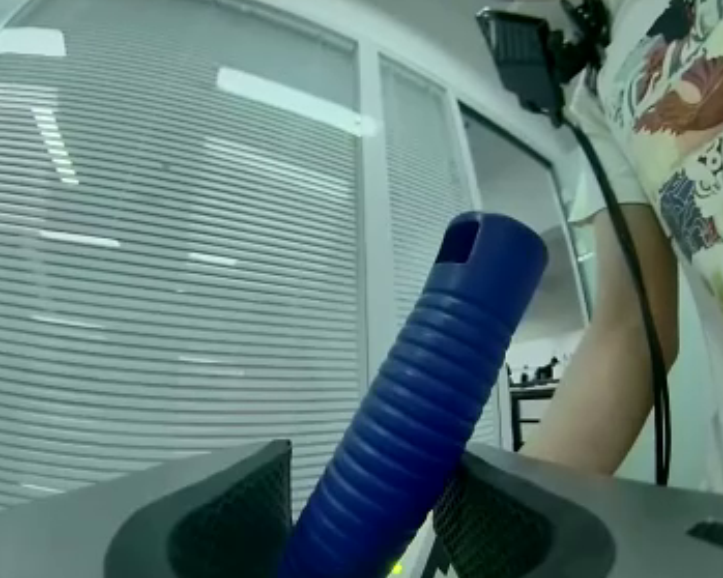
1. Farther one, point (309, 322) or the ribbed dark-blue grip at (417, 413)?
Point (309, 322)
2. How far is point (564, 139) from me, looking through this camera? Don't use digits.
Two hundred twelve centimetres
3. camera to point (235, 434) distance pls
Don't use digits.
Fifty-six centimetres
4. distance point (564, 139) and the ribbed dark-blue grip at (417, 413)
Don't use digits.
Two hundred eighty-seven centimetres
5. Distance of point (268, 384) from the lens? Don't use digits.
Sixty-two centimetres
